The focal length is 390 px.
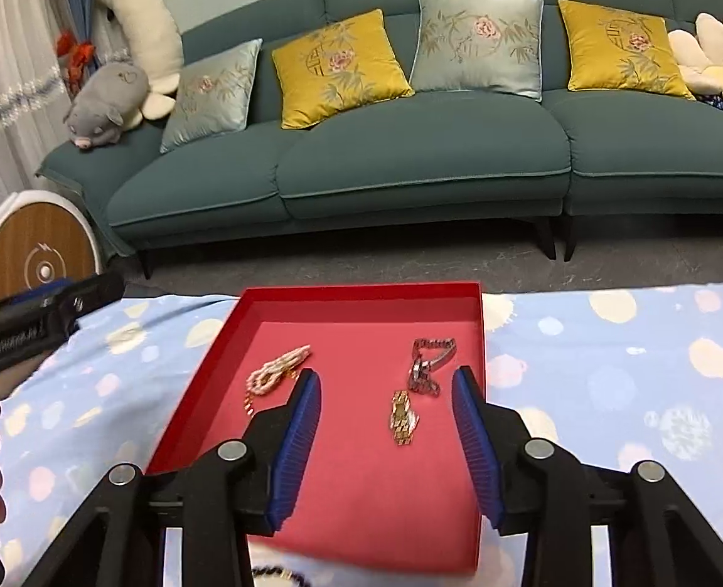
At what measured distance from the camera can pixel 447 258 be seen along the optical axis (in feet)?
3.528

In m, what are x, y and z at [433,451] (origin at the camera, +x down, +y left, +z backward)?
(0.118, -0.053, -0.268)

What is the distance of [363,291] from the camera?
0.362 meters

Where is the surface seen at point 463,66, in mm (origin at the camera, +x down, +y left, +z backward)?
(-676, -298, -981)

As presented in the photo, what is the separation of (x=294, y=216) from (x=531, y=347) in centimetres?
77.0

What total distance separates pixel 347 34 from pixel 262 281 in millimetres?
866

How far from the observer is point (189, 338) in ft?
1.405

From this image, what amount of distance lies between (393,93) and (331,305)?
0.924 meters

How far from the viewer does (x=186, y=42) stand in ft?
4.472

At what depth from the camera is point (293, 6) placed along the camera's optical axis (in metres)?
1.188

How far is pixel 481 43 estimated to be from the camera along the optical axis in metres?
0.929

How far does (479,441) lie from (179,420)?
0.274 metres

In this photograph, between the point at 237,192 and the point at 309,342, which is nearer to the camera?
the point at 309,342

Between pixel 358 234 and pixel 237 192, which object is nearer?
pixel 237 192

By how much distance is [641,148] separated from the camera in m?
0.653

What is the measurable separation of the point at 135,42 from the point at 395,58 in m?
1.284

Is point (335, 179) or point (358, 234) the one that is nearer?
point (335, 179)

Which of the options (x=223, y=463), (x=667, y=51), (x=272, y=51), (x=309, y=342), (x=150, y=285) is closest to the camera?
(x=223, y=463)

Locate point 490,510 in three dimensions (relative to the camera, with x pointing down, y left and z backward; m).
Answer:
(0.049, -0.028, -0.073)

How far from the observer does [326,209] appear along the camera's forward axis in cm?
92.6

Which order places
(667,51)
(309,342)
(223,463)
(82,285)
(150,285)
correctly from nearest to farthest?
(223,463), (82,285), (309,342), (667,51), (150,285)

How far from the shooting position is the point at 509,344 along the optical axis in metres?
0.324

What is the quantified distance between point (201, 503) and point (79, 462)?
0.392 metres
